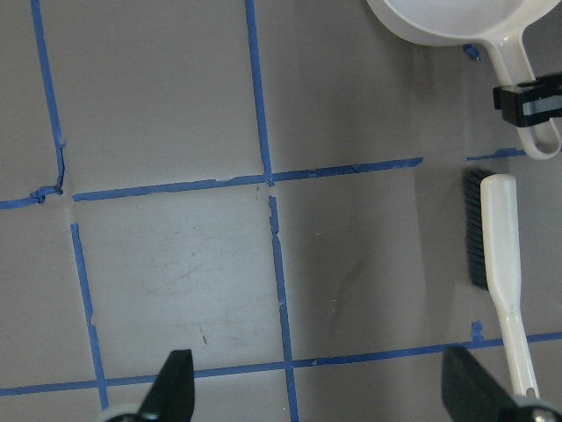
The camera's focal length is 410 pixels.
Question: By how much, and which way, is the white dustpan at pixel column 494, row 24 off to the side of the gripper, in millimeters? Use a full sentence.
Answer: To be in line with the white dustpan at pixel column 494, row 24, the fingertips should slide 218 millimeters right.

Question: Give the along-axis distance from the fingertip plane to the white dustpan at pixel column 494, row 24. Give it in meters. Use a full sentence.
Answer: Only counting the approach direction, the white dustpan at pixel column 494, row 24 is forward of the fingertip plane by 0.317 meters.

